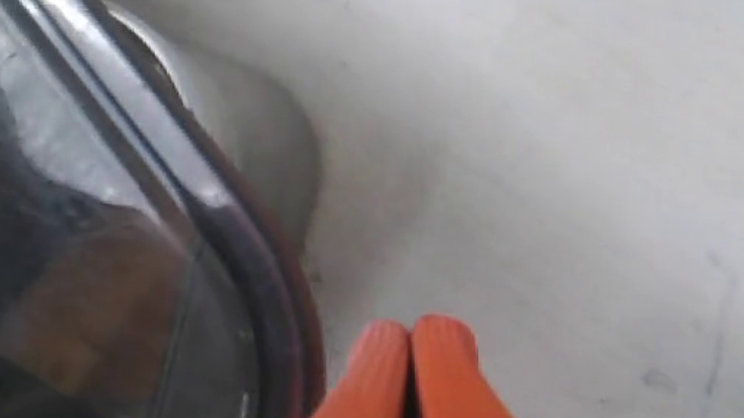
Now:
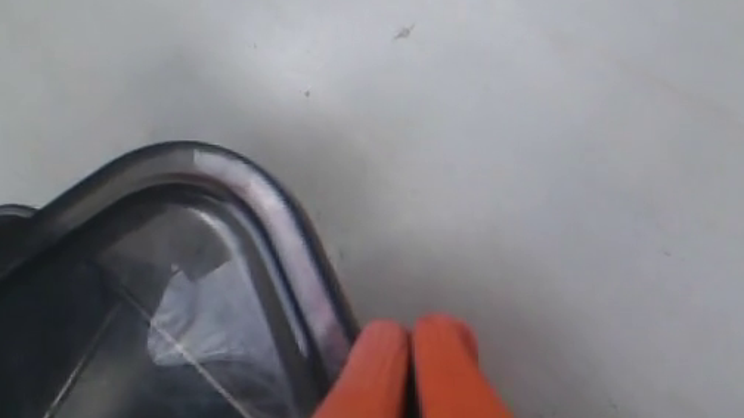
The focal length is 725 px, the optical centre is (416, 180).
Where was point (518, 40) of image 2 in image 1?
out of view
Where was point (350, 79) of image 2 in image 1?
out of view
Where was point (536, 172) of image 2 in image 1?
out of view
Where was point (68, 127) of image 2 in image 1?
out of view
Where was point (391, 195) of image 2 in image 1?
out of view
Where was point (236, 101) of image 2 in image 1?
out of view
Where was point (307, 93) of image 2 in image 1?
out of view
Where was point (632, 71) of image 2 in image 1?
out of view
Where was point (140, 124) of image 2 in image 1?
out of view
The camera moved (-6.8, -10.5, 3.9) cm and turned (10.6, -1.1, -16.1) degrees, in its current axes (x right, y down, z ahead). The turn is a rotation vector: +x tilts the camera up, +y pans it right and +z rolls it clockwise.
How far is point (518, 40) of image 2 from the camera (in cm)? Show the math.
Match in image 1: out of view, so can't triangulate
Estimated depth ≈ 21.1 cm
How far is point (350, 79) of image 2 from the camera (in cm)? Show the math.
Match in image 1: out of view, so can't triangulate
Estimated depth ≈ 23.2 cm
